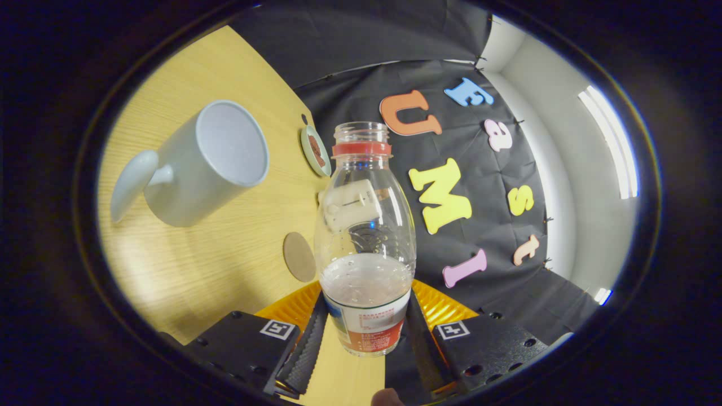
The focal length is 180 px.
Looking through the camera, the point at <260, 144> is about 119 mm away.
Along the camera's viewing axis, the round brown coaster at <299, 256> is 308 mm out.
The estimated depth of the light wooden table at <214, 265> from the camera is 135 mm.
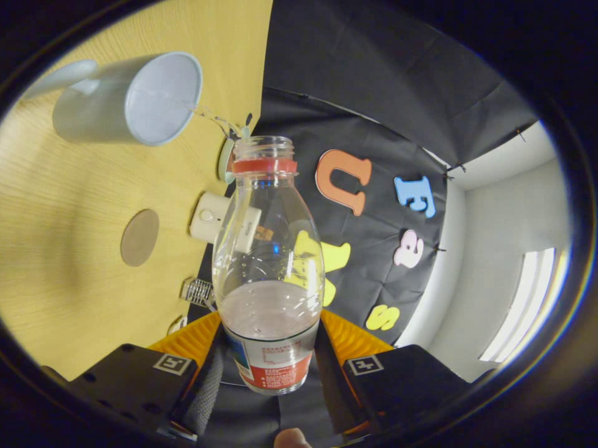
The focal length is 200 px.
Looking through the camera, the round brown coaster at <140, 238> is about 253 mm away.
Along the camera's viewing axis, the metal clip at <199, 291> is 528 mm out.
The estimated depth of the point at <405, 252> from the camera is 1149 mm.
